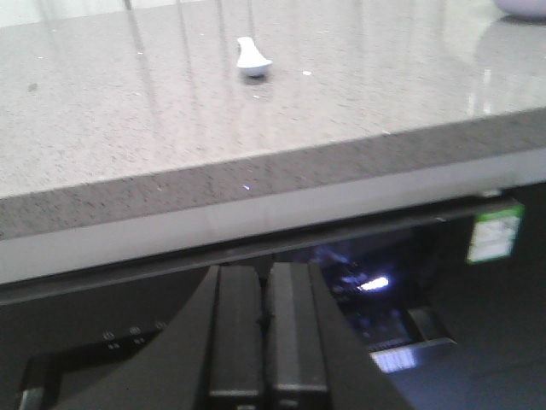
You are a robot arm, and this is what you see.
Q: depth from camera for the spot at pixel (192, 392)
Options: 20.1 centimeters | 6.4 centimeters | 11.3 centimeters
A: 6.4 centimeters
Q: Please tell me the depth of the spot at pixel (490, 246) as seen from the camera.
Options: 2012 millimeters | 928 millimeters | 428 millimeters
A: 428 millimeters
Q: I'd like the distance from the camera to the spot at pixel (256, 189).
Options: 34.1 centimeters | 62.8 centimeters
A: 34.1 centimeters
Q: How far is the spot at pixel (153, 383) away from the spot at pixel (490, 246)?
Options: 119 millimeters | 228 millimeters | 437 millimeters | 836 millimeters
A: 437 millimeters
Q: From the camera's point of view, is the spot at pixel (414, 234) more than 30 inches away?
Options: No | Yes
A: No
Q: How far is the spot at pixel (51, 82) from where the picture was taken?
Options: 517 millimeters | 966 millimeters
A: 517 millimeters
